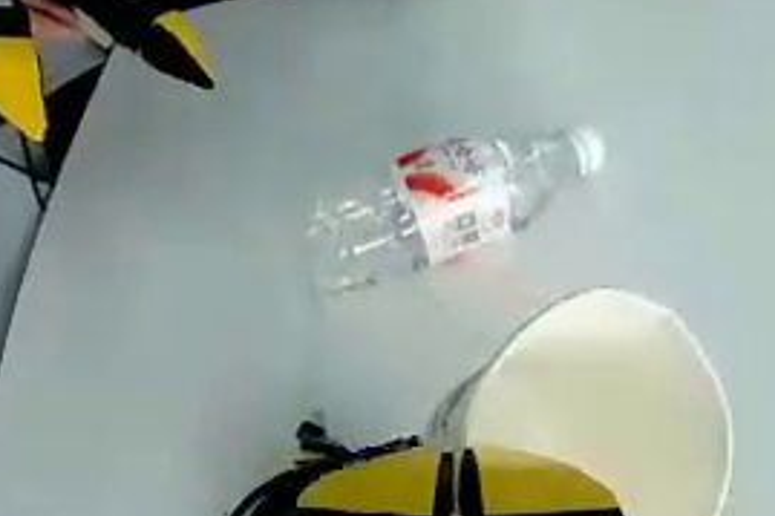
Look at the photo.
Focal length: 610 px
Which edge of the photo, right or left, is the paper cup farther from? -> left
If this photo were rotated 90 degrees counterclockwise, would the paper cup be above or below the bottle near (459, 194)? -> above
Suppose a radar at the camera lens pinged once. Would the echo off the bottle near (459, 194) arrive before the echo off the paper cup? -> no
If a ripple spread out evenly in all directions from the camera, which object would it pass first, the bottle near (459, 194) or the paper cup? -> the paper cup
